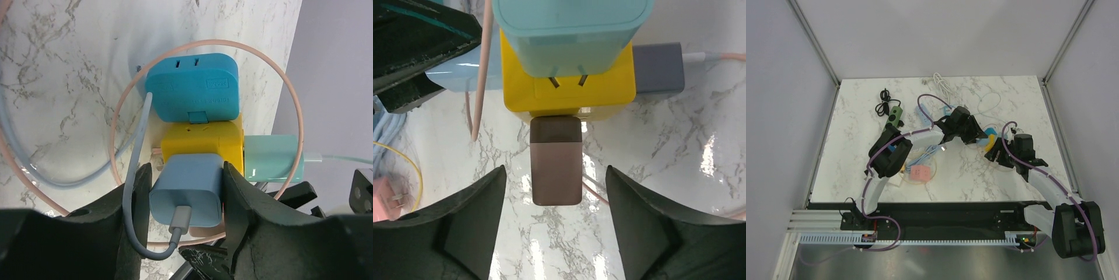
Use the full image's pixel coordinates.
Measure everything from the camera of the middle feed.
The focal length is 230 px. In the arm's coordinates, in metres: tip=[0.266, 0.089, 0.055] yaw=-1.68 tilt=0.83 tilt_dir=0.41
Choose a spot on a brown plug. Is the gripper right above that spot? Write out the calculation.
Brown plug: at (555, 160)
Spot straight below the gripper: (581, 157)
Error right in the image ≈ 0.015 m, ignoring height (the point only appears left of the landing spot because of the viewpoint)
Error up in the image ≈ 0.017 m
Image right, in the arm's axes = (cos(yaw), sin(yaw)) = (cos(-1.68), sin(-1.68)) = (-0.109, -0.994)
Image up, in the arm's axes = (-sin(yaw), cos(yaw)) = (0.994, -0.109)
Move = error right × image right + error up × image up = 0.015 × (-0.109, -0.994) + 0.017 × (0.994, -0.109) = (0.015, -0.017) m
Target = tip + move = (0.266, 0.089) + (0.015, -0.017) = (0.281, 0.072) m
Length of the move = √(0.015² + (-0.017)²) = 0.023 m
Lined up (within 0.02 m)? 0.023 ≥ 0.02, so no
